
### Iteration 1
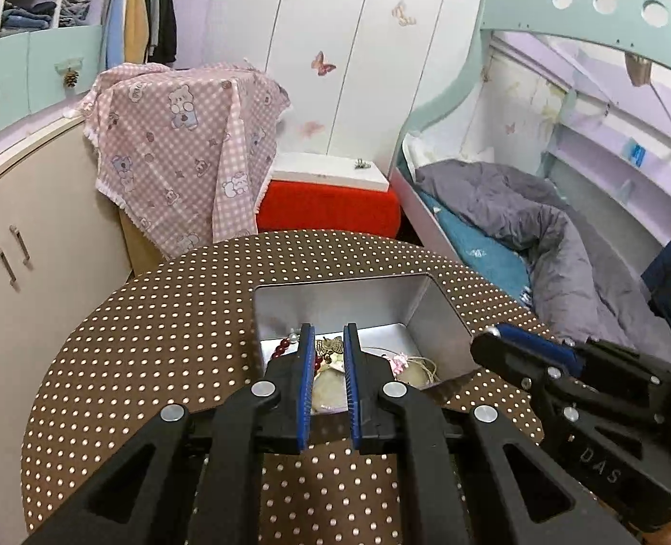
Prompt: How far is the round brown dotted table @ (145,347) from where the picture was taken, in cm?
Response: The round brown dotted table @ (145,347) has a depth from the camera of 19.5 cm.

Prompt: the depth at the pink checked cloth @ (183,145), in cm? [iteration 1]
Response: The depth at the pink checked cloth @ (183,145) is 68.7 cm.


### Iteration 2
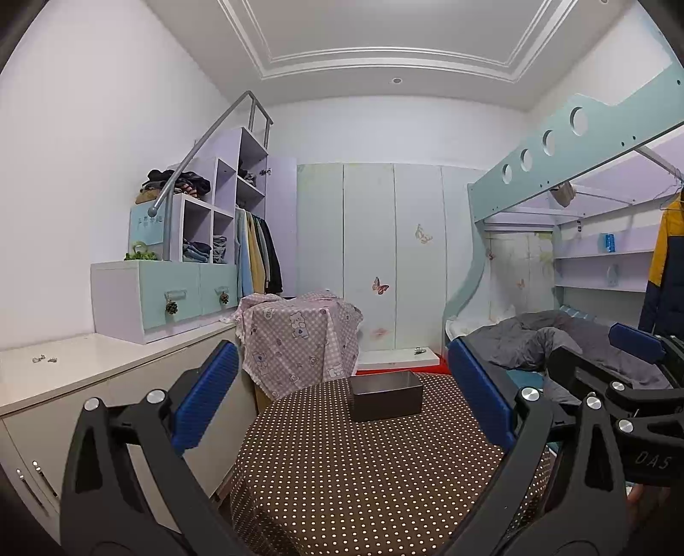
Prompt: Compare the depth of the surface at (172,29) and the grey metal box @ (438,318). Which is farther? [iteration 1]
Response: Of the surface at (172,29) and the grey metal box @ (438,318), the one with the larger depth is the surface at (172,29).

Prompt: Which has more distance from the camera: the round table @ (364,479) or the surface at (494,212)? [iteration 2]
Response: Between the surface at (494,212) and the round table @ (364,479), the greater distance from the camera belongs to the surface at (494,212).

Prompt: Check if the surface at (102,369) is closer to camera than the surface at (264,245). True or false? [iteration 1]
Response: True.

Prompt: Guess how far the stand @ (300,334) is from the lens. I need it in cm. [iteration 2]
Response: In camera coordinates, the stand @ (300,334) has a depth of 120.9 cm.

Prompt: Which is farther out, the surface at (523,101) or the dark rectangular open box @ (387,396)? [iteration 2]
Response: As for the surface at (523,101) and the dark rectangular open box @ (387,396), the farther away is the surface at (523,101).

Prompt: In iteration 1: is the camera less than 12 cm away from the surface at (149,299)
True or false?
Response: False.

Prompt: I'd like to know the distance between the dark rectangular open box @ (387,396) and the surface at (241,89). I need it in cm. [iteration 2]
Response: The surface at (241,89) lies at a distance from the dark rectangular open box @ (387,396) of about 232.6 cm.

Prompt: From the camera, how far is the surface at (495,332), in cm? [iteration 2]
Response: The z-distance from the camera to the surface at (495,332) is 148.7 cm.

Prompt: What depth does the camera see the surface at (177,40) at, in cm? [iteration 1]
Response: The depth at the surface at (177,40) is 87.3 cm.

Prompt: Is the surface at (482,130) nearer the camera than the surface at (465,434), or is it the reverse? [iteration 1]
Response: Of the surface at (482,130) and the surface at (465,434), the lower depth value goes to the surface at (465,434).

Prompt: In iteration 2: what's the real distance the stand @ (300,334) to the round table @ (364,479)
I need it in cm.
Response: The distance from the stand @ (300,334) to the round table @ (364,479) is 95.8 cm.

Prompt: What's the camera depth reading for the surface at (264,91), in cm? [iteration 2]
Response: The z-distance from the camera to the surface at (264,91) is 182.0 cm.

